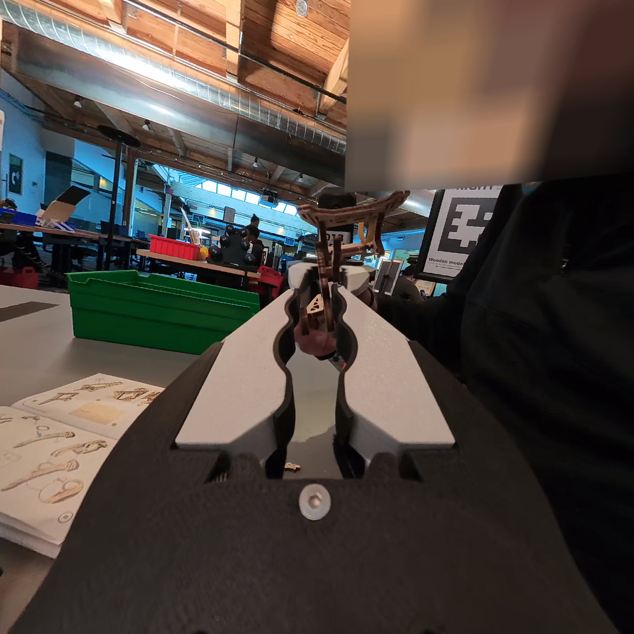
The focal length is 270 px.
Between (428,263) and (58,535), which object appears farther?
(428,263)

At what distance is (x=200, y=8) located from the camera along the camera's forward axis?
2.981m

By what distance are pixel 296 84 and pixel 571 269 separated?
471.1 cm

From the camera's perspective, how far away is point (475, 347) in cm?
32.1

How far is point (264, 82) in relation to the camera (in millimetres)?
3660

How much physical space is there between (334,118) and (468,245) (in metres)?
4.382

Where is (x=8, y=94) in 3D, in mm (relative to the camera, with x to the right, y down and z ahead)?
(-5248, -3782, 4524)

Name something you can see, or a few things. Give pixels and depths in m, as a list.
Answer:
- brown wooden model assembly (324, 271): 0.151 m
- green bin (154, 308): 0.430 m
- grey table (34, 343): 0.382 m
- booklet (51, 446): 0.205 m

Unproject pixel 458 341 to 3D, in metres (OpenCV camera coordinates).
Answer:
(0.227, 0.039, 0.426)

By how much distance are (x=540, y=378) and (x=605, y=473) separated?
0.262 feet

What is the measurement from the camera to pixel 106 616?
0.037 meters

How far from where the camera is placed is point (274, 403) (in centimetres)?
7.2

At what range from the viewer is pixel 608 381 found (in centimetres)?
20.5

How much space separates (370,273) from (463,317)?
19.2cm

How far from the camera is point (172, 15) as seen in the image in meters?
3.079

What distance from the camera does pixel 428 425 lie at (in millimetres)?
67

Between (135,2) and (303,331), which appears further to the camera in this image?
(135,2)

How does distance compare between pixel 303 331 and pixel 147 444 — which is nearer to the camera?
pixel 147 444
